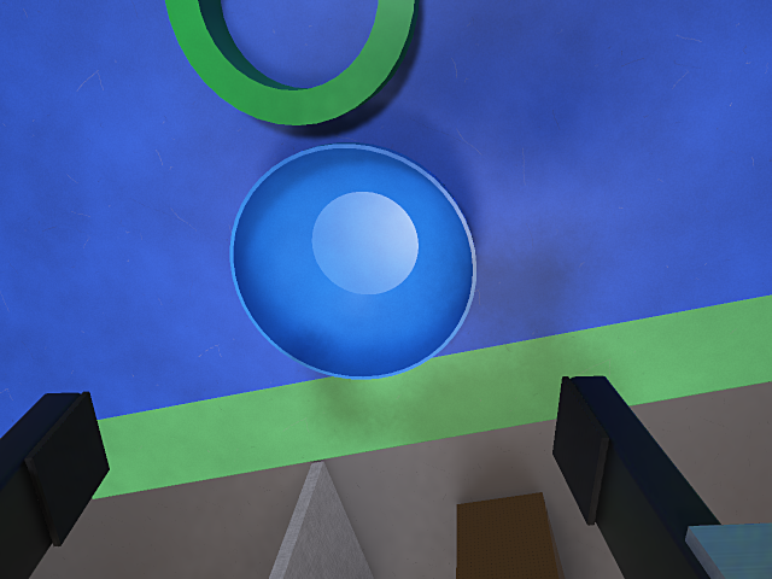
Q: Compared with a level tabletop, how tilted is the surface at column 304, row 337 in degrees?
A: 69
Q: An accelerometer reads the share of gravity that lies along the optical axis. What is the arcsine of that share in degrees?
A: 66
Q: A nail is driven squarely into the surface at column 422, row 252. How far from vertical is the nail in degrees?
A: 29
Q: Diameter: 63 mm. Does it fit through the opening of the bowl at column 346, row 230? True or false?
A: True.
